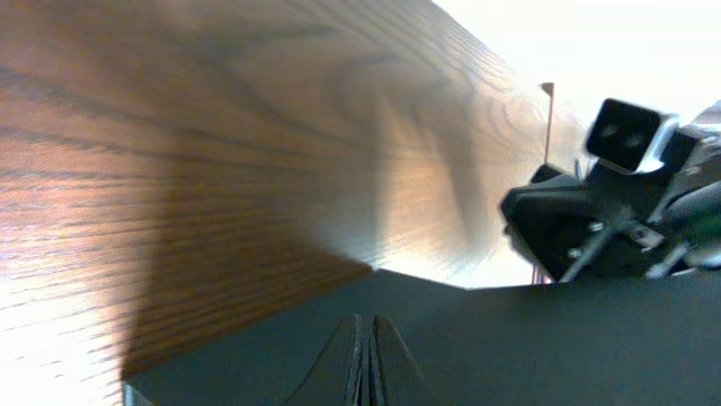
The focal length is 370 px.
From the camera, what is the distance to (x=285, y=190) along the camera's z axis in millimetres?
232

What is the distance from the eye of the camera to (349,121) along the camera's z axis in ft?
0.91

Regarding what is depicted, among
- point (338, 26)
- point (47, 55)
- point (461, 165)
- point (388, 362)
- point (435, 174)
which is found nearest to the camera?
point (388, 362)

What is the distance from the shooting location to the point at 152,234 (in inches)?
6.67

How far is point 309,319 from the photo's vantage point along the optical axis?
0.22 meters

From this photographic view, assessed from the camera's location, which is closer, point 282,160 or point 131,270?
point 131,270

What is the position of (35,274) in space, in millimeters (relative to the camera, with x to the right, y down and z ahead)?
(-124, 27, 136)

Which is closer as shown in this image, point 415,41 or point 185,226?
point 185,226

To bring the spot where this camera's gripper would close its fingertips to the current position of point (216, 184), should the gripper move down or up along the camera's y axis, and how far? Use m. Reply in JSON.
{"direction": "up", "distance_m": 0.044}

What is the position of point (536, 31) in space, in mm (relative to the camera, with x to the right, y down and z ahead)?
(259, -258, 544)

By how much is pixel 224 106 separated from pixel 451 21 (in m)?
0.31

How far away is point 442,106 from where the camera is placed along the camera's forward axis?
1.321 feet

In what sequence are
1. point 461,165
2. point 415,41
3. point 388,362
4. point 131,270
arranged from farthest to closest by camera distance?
point 461,165 → point 415,41 → point 131,270 → point 388,362

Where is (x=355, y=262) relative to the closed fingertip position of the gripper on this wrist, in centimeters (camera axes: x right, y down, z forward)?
(-0.6, 1.5, 20.6)

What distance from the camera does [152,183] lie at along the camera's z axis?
6.58 inches

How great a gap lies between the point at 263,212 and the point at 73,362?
11.0 cm

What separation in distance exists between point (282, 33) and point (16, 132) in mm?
139

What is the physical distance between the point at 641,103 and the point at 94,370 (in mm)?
327

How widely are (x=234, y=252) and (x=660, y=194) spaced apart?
26.4cm

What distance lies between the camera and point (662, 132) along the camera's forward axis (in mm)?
218

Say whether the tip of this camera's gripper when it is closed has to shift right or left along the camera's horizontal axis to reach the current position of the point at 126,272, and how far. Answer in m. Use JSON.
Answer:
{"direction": "left", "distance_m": 0.105}

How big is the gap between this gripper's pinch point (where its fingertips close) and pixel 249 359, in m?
0.10

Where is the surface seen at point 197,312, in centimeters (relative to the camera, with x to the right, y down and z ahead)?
(-8.7, 5.8, 19.2)

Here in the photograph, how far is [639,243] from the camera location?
0.738ft

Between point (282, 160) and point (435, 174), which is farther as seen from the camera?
point (435, 174)

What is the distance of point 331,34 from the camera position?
251 mm

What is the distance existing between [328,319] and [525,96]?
2.078 feet
